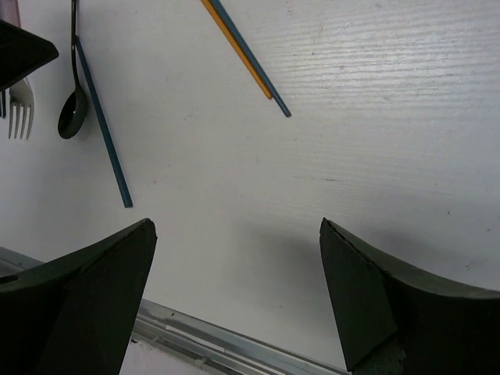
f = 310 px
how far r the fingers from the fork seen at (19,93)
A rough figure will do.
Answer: ~15in.
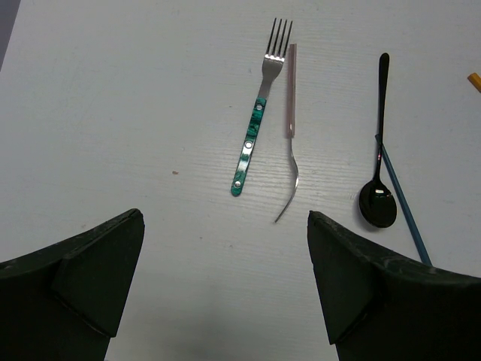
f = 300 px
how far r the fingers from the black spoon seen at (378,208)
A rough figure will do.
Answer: ~8in.
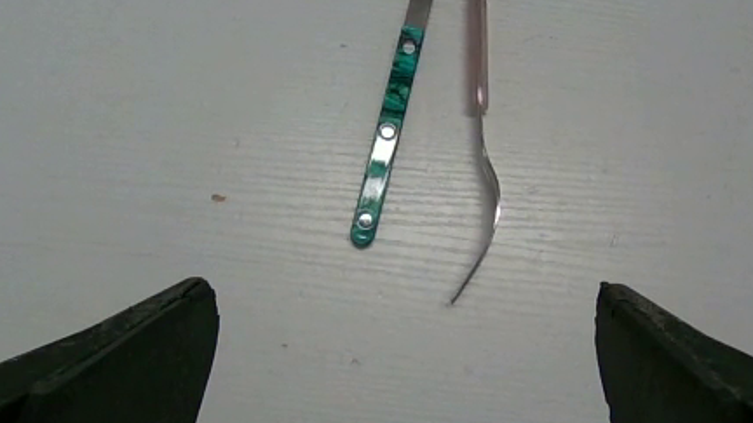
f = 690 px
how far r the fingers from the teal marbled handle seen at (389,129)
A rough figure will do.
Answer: ~8in.
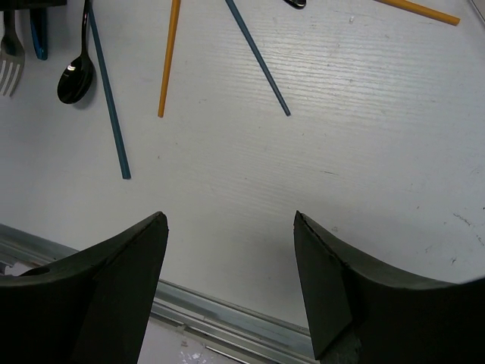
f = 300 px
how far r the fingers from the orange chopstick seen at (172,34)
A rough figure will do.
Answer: ~9in.
